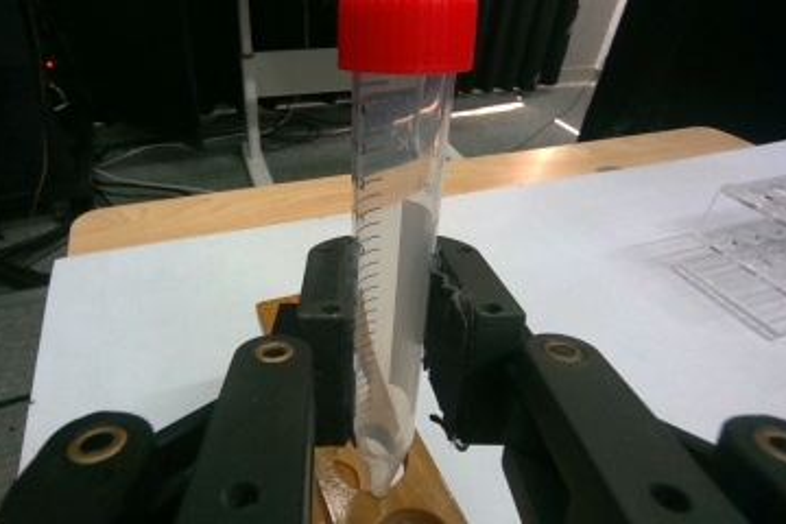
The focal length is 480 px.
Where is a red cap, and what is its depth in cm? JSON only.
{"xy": [411, 38], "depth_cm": 6.5}
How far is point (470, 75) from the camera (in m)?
2.361
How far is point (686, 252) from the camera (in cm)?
37.8
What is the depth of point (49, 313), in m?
0.295
